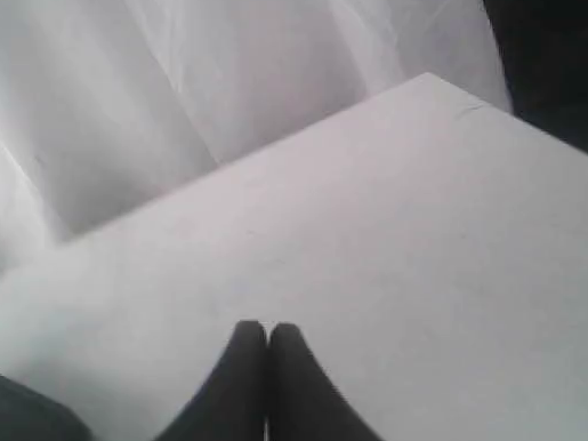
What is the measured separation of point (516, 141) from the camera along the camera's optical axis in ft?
1.590

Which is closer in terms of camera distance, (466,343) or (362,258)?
(466,343)

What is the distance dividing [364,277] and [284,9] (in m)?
0.406

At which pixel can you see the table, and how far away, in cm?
(417, 229), 44.3 cm

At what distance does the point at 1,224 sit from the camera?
78.1cm

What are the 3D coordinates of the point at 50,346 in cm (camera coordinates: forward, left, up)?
(54.0, 23.6, -12.2)

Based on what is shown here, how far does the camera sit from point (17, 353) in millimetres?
559

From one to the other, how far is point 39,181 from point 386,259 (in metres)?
0.534

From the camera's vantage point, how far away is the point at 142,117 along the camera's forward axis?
725 mm

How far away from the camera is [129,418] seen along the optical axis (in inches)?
16.06

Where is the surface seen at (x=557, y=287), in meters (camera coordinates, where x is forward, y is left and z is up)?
(0.339, -0.153, -0.039)

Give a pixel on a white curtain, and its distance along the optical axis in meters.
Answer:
(187,56), 0.699 meters

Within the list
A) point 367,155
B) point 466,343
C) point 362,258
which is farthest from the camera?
point 367,155

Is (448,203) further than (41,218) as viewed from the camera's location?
No

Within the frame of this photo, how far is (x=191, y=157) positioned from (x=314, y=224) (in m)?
0.300

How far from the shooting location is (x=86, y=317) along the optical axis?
55.9 centimetres

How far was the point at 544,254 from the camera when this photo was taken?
365mm

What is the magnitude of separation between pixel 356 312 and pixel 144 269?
0.919 feet

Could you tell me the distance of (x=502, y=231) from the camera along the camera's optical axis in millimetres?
398
